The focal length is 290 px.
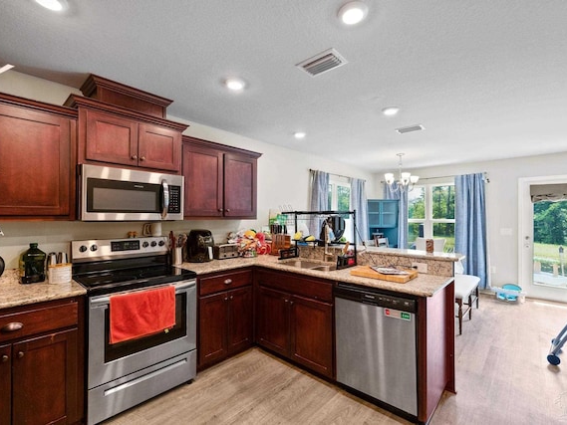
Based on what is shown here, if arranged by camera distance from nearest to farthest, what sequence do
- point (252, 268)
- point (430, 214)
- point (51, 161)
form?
point (51, 161) < point (252, 268) < point (430, 214)

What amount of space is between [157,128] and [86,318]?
1.60 m

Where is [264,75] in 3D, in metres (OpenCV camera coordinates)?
(-0.14, -1.07, 2.24)

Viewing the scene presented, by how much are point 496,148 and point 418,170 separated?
189 cm

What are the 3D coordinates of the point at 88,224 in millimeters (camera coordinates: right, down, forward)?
(-1686, 102, 2545)

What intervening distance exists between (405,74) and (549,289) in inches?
195

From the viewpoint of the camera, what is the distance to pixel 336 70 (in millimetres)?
2136

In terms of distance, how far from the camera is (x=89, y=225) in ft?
8.36

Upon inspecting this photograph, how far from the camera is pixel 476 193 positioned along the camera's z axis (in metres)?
5.30

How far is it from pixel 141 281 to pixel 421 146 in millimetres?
4090

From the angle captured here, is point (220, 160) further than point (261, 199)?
No

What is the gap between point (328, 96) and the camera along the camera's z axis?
2593 mm

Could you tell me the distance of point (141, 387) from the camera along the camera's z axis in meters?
2.13

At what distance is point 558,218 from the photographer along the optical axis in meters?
4.64

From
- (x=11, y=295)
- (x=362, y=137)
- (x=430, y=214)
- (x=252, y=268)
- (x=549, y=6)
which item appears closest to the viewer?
(x=549, y=6)

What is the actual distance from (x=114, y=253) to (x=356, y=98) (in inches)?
99.7

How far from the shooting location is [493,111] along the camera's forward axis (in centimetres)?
286

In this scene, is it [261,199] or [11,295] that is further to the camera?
[261,199]

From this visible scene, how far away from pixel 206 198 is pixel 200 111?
905 mm

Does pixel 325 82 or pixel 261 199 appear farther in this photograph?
pixel 261 199

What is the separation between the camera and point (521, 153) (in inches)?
184

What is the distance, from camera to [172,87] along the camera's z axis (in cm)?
247

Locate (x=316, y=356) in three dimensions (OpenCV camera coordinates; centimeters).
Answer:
(28, 122, 244)
